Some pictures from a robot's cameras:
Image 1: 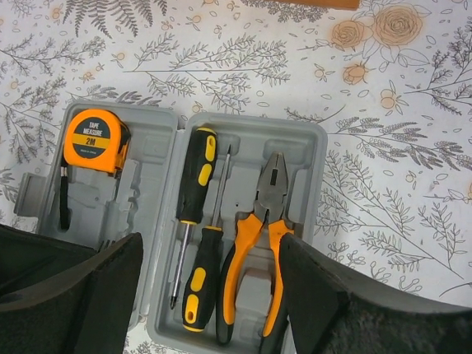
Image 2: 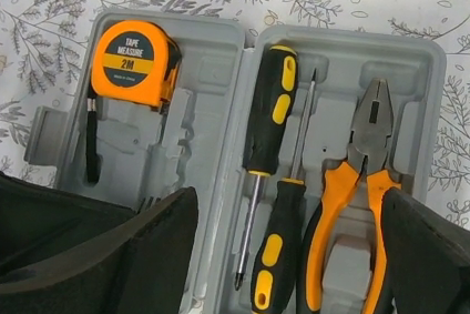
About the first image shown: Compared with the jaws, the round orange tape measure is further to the left in the image.
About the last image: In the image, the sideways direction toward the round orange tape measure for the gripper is left.
